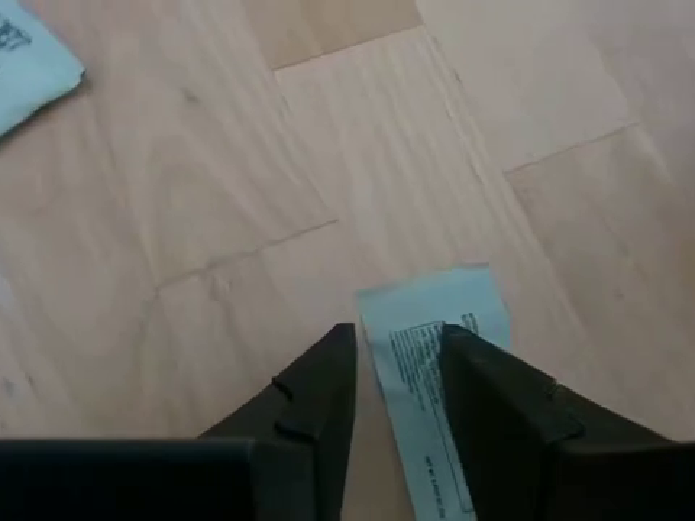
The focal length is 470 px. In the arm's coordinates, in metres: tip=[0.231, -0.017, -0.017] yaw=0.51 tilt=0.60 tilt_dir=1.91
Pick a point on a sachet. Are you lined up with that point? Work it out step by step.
Sachet: at (413, 348)
Going straight down, the gripper lands at: (394, 341)
Gap right in the picture ≈ 0.004 m
Gap up in the picture ≈ -0.001 m
Picture right, in the arm's axes = (cos(yaw), sin(yaw)) = (cos(0.51), sin(0.51)) = (0.873, 0.488)
Picture up, in the arm's axes = (-sin(yaw), cos(yaw)) = (-0.488, 0.873)
Move = gap right × picture right + gap up × picture up = 0.004 × (0.873, 0.488) + (-0.001) × (-0.488, 0.873) = (0.004, 0.001) m
Goal = tip + move = (0.231, -0.017) + (0.004, 0.001) = (0.235, -0.016) m
Length of the move = √(0.004² + 0.001²) = 0.004 m
Lined up (within 0.02 m)? 0.004 < 0.02, so yes
